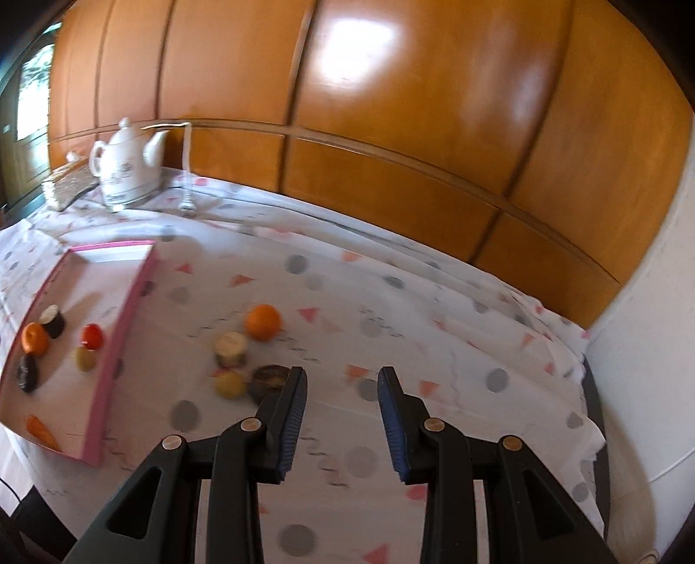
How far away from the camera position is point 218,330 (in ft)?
0.890

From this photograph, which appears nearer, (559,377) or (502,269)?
(559,377)

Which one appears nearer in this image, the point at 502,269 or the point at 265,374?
the point at 265,374

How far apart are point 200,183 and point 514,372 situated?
2.073ft

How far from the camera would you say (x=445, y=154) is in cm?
34.6

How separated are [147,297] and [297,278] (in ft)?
0.668

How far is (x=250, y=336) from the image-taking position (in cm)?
27.8

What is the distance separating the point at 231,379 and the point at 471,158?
43.6cm

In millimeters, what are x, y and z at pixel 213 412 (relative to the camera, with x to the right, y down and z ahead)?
(-117, 99, 207)

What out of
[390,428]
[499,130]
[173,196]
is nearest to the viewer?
[390,428]

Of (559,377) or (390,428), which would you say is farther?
(559,377)

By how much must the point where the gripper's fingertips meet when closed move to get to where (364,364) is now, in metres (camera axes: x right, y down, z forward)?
(0.023, 0.031, 0.158)

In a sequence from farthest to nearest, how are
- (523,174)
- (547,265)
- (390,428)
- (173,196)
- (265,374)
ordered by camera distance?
(173,196) > (547,265) > (523,174) > (265,374) > (390,428)

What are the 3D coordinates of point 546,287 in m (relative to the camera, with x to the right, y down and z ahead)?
(0.408, -0.031, 0.418)

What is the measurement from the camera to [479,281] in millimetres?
437

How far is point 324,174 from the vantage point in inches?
16.81

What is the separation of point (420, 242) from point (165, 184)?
1.850 ft

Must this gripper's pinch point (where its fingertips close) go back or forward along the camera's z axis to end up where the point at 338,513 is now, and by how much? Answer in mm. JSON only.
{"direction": "forward", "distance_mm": 40}

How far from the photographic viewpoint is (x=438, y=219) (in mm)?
420

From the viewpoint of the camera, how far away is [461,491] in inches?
1.89

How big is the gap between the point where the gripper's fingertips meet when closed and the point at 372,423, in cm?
13.9

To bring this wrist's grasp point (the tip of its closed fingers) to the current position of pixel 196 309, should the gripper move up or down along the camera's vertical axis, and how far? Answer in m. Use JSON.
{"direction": "up", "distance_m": 0.029}

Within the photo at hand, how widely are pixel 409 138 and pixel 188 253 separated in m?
0.375

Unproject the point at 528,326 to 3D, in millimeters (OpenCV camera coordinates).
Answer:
(316, 39, 371)

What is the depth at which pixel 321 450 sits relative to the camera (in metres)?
0.209

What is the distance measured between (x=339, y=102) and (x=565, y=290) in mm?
550

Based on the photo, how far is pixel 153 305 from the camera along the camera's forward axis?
264mm
